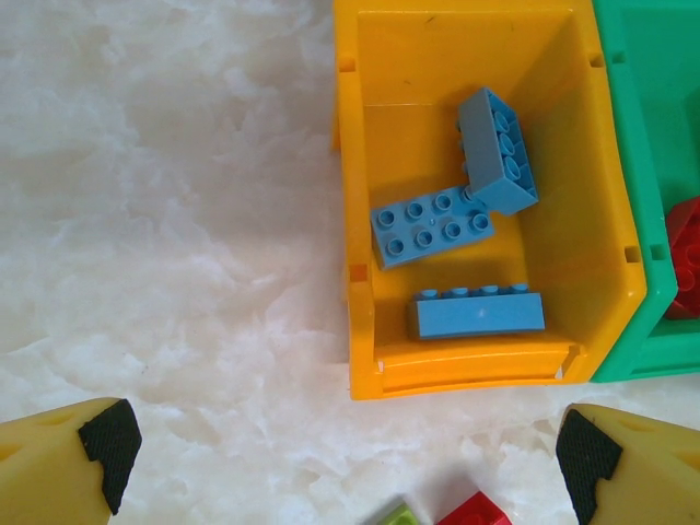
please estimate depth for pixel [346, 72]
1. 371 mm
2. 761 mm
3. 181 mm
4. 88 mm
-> 3.
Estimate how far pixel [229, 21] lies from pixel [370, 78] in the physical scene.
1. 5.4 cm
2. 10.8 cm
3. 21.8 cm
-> 2.
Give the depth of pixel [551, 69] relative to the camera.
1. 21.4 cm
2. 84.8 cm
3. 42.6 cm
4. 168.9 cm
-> 1.
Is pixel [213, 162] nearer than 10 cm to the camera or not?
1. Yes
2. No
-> 2.
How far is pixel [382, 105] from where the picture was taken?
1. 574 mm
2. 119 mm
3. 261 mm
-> 3.
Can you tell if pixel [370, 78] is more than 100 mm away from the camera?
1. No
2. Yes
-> 2.
